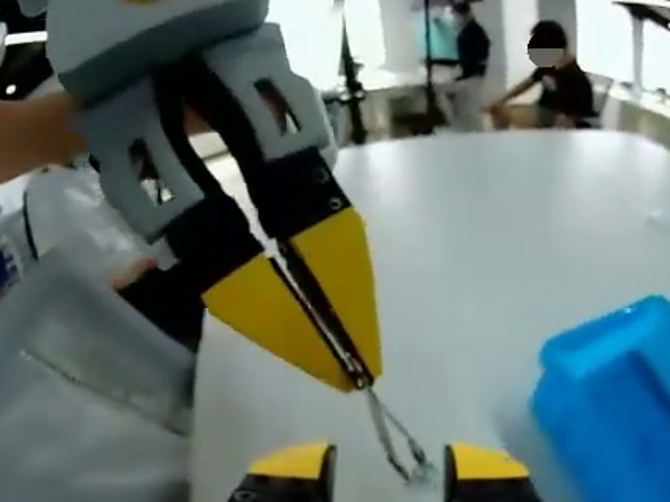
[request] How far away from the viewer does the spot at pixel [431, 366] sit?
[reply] Depth: 0.217 metres.
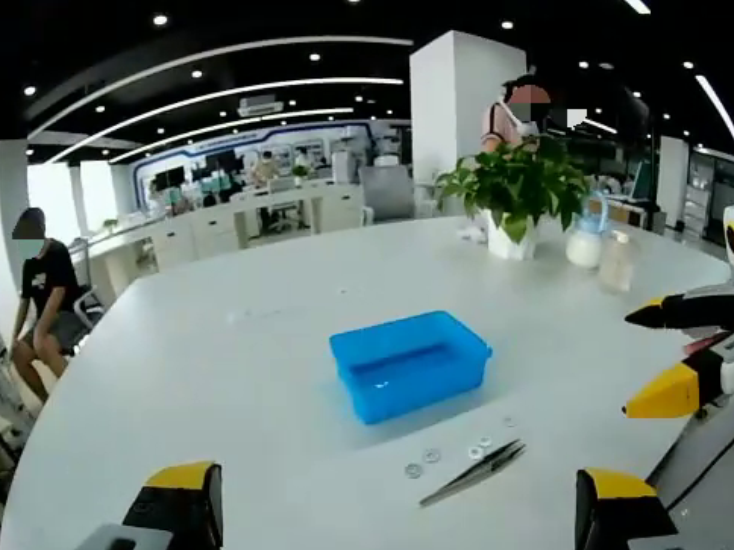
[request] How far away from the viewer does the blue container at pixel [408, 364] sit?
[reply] Depth: 0.418 metres.
